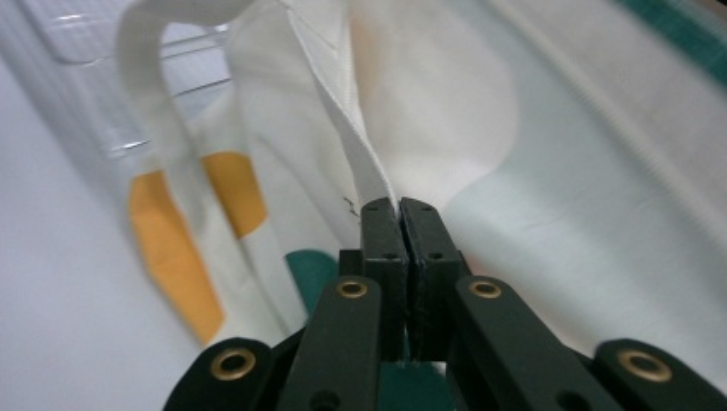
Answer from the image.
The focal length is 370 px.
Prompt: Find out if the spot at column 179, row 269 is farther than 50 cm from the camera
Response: no

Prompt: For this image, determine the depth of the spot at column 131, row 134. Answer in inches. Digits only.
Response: 10.6

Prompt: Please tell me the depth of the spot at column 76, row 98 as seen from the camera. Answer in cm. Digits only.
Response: 27.4

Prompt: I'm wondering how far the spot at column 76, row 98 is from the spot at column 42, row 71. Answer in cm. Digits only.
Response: 3.8

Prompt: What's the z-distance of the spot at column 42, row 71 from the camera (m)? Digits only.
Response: 0.280

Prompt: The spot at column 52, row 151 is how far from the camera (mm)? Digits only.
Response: 247

